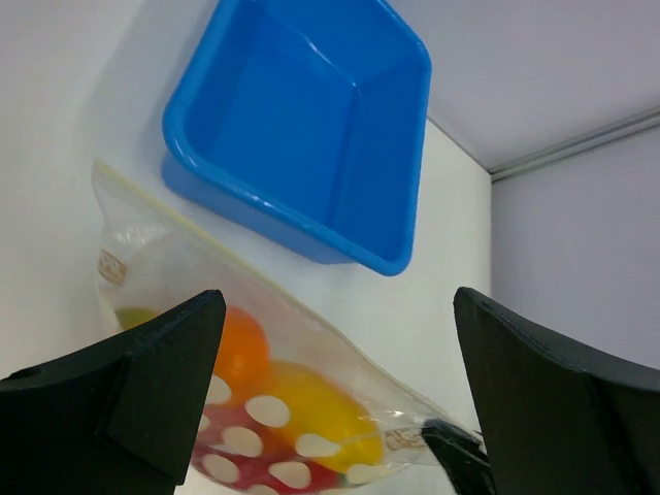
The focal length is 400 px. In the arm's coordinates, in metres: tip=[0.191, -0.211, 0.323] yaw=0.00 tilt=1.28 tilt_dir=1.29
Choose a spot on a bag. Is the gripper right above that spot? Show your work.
Bag: at (303, 417)
Spot straight below the gripper: (114, 342)
Offset right in the picture: about 0.067 m
Offset up in the picture: about -0.053 m
Picture right, in the arm's axes = (cos(yaw), sin(yaw)) = (cos(0.00), sin(0.00)) = (1.000, 0.000)
Picture up, in the arm's axes = (-sin(yaw), cos(yaw)) = (0.000, 1.000)
Move = offset right * picture right + offset up * picture up = 0.067 * (1.000, 0.000) + (-0.053) * (0.000, 1.000) = (0.067, -0.053) m
Target = tip + move = (0.191, -0.211) + (0.067, -0.053) = (0.258, -0.264) m
Distance to move = sqrt(0.067^2 + (-0.053)^2) = 0.085 m
Lined up (within 0.02 m)? 0.085 >= 0.02, so no
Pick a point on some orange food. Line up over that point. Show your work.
Orange food: at (241, 363)
Spot straight below the gripper: (114, 342)
Offset right in the picture: about 0.027 m
Offset up in the picture: about -0.021 m
Picture right, in the arm's axes = (cos(yaw), sin(yaw)) = (cos(0.00), sin(0.00)) = (1.000, 0.000)
Picture up, in the arm's axes = (-sin(yaw), cos(yaw)) = (0.000, 1.000)
Move = offset right * picture right + offset up * picture up = 0.027 * (1.000, 0.000) + (-0.021) * (0.000, 1.000) = (0.027, -0.021) m
Target = tip + move = (0.191, -0.211) + (0.027, -0.021) = (0.218, -0.232) m
Distance to move = sqrt(0.027^2 + (-0.021)^2) = 0.034 m
Lined up before moving (within 0.02 m)? 0.034 >= 0.02, so no
